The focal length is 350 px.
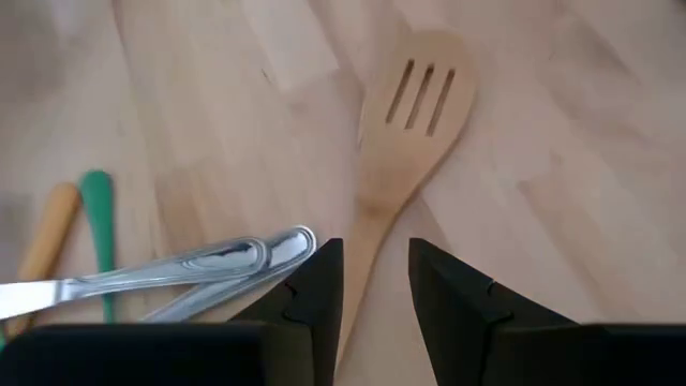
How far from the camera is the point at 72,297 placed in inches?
7.00

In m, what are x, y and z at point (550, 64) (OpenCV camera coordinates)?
(0.121, -0.078, 0.203)

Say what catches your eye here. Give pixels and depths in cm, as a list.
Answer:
- cutlery (161, 272): 17.7 cm
- wooden spatula (402, 128): 20.1 cm

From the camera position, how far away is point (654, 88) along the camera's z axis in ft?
0.626

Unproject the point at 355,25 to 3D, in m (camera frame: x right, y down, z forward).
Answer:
(0.006, -0.114, 0.230)

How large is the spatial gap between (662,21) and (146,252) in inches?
12.98

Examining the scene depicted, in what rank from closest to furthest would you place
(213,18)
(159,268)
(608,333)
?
(608,333) < (159,268) < (213,18)

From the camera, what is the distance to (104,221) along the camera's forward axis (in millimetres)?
203

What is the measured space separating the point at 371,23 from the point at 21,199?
0.251 m

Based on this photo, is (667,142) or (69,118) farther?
(69,118)

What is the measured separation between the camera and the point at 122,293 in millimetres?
188

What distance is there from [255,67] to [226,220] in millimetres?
105

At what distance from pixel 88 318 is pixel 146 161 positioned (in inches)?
3.71

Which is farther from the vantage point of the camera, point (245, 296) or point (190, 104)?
point (190, 104)

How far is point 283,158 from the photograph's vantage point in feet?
0.669

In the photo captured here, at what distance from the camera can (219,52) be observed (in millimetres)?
237

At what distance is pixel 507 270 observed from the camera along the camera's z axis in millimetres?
169

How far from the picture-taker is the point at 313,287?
0.072 meters
